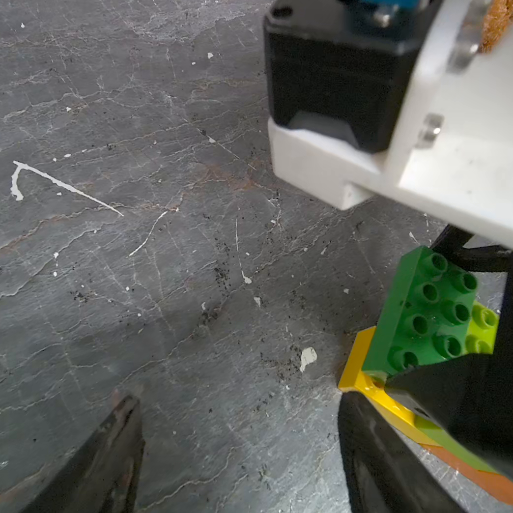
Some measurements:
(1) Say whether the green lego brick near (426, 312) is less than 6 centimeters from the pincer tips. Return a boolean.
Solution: False
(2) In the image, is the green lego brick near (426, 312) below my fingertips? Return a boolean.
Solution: False
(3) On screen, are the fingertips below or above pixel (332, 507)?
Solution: Above
